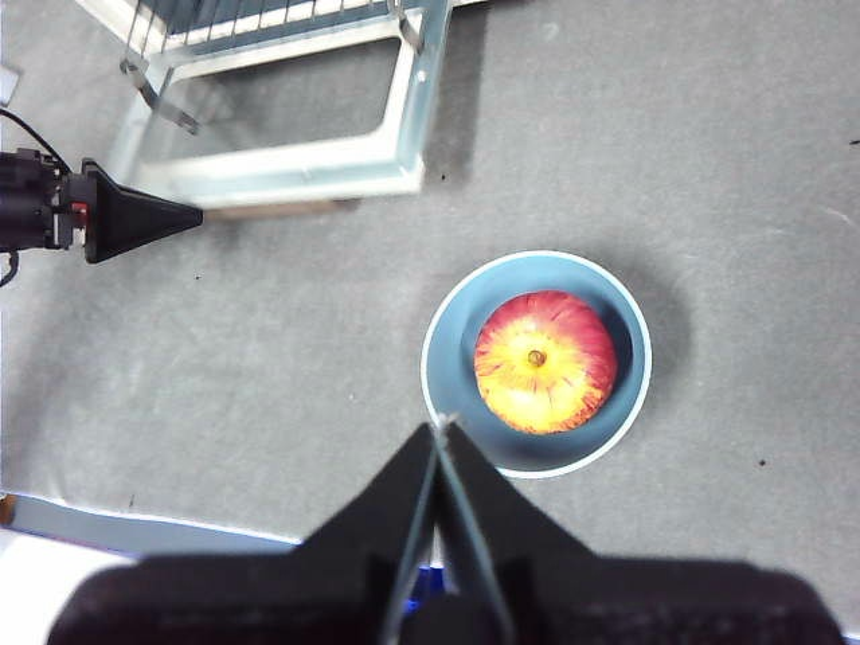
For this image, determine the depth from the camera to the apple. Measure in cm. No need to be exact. Close to 30 centimeters.
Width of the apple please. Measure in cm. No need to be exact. Around 7 centimeters across.
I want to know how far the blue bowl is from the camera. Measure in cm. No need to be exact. Around 32 centimeters.
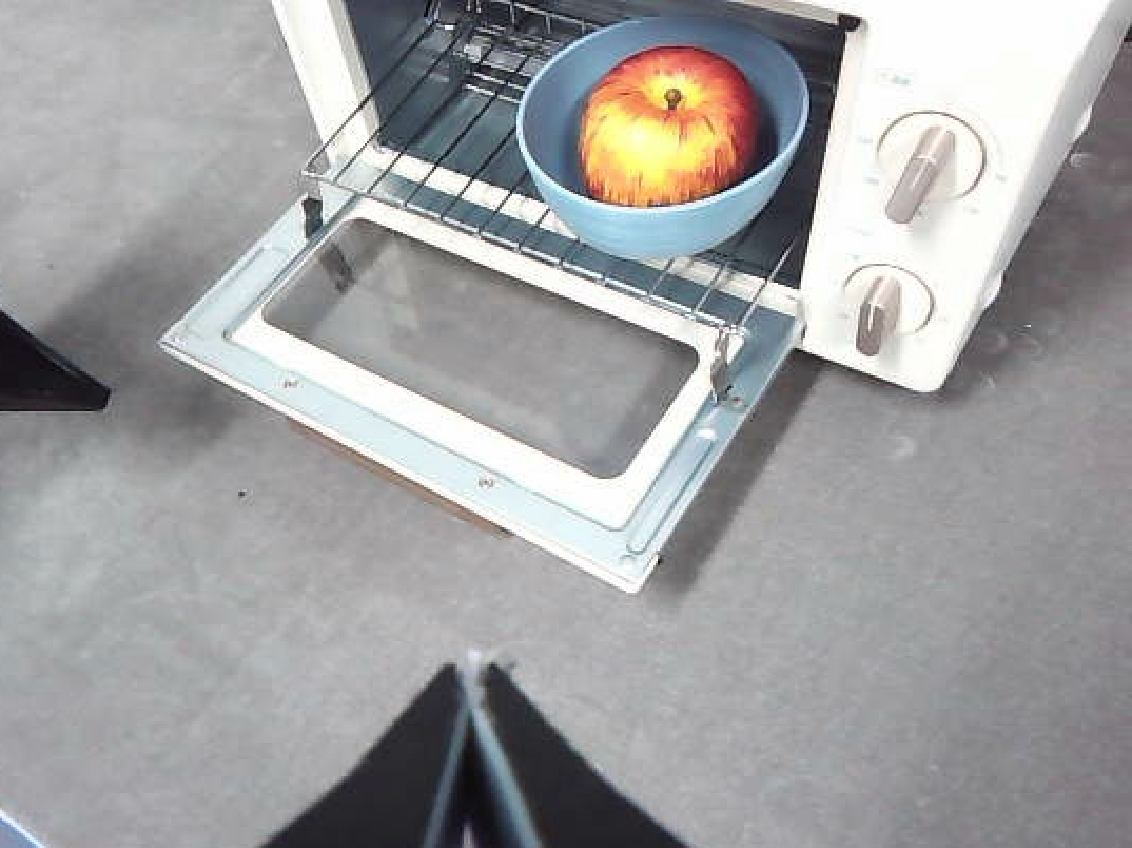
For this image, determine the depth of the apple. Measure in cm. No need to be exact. Close to 38 centimeters.
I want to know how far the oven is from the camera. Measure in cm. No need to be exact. Around 51 centimeters.
